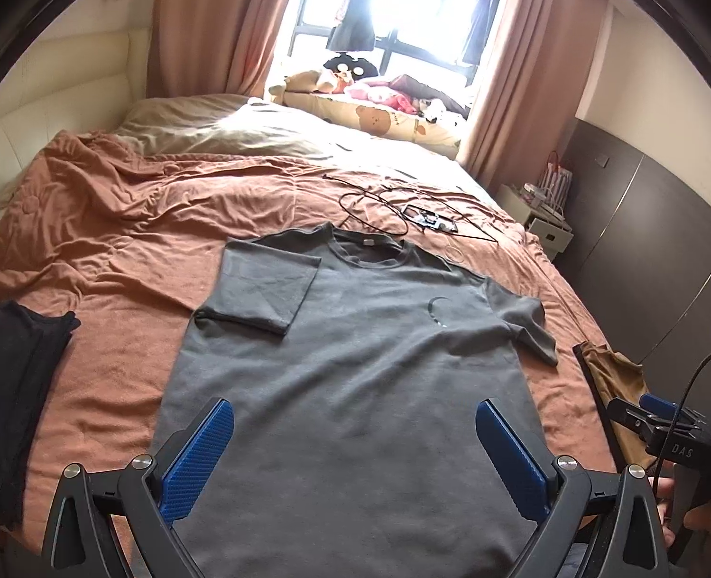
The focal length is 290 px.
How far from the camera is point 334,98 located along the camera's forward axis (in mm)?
1390

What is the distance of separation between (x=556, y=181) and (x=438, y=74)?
4.106 feet

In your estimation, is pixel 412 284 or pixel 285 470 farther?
pixel 412 284

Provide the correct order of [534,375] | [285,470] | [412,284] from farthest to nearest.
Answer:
[412,284] > [534,375] > [285,470]

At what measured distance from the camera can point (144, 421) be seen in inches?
10.16

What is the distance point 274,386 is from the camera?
13.24 inches

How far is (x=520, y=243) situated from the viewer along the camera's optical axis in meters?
0.826

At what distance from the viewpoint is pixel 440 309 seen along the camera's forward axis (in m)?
0.532

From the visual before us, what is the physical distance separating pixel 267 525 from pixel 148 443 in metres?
0.165

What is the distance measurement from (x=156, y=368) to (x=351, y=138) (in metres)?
1.275

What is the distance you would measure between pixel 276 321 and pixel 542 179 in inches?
76.16

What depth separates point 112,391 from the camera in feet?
0.865

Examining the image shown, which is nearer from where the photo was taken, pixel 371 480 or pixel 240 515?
pixel 240 515

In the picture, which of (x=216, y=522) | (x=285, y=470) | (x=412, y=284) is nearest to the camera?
(x=216, y=522)

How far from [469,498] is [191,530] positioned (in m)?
0.314

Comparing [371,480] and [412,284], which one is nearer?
[371,480]

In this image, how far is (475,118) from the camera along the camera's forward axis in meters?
1.373

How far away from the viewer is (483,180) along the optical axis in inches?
62.62

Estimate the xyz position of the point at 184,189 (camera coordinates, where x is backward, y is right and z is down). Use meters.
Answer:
(-0.616, -0.425, -0.259)

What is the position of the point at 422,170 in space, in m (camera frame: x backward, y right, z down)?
(-1.151, 0.282, -0.505)

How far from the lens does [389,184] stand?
90.9 cm

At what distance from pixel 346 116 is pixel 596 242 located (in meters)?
1.639

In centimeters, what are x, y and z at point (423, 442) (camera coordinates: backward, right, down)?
(-32.1, 8.6, 18.9)
